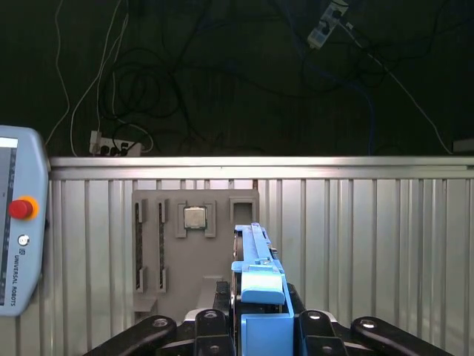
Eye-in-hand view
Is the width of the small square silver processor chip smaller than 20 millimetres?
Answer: No.
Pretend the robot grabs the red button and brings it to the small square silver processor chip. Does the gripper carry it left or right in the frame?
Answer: Right.
